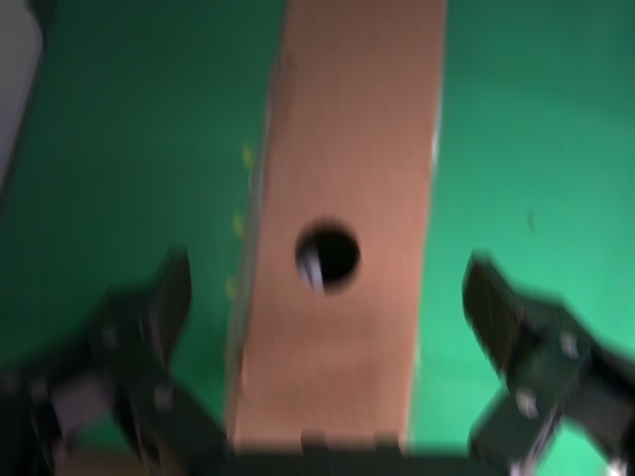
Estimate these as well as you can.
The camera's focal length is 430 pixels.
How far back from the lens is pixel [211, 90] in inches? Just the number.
14.3

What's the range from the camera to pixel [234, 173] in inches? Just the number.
14.3

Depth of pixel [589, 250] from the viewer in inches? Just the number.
15.7

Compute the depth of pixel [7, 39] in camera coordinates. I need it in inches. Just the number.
13.7

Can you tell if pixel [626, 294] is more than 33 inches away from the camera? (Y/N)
N.

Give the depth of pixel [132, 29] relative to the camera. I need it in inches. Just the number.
14.0

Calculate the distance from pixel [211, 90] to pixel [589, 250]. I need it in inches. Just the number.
14.4

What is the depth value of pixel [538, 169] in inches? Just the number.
15.6

